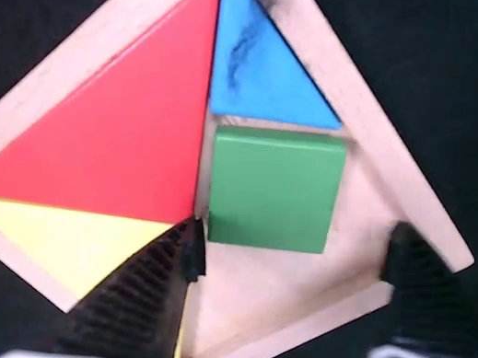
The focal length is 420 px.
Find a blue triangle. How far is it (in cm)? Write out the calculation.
Position in the image: (260, 80)
Edges: (210, 96), (286, 44)
Span in the image = sqrt((286 - 210)^2 + (96 - 44)^2) = 92 px
True span ≈ 2.3 cm
Distance from the camera = focal length * true span / span in the image = 420 * 2.3 / 92 = 10.5 cm
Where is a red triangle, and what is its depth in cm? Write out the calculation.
Position in the image: (114, 151)
Edges: (89, 81), (193, 205)
Span in the image = sqrt((193 - 89)^2 + (205 - 81)^2) = 162 px
True span ≈ 4.5 cm
Distance from the camera = focal length * true span / span in the image = 420 * 4.5 / 162 = 11.7 cm
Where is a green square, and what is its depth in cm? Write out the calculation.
Position in the image: (276, 179)
Edges: (212, 182), (336, 195)
Span in the image = sqrt((336 - 212)^2 + (195 - 182)^2) = 125 px
True span ≈ 3.5 cm
Distance from the camera = focal length * true span / span in the image = 420 * 3.5 / 125 = 11.8 cm
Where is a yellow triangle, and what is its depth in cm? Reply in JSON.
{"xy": [79, 246], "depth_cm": 13.5}
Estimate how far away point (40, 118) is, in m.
0.114
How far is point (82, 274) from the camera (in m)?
0.140
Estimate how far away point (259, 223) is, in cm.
12.2
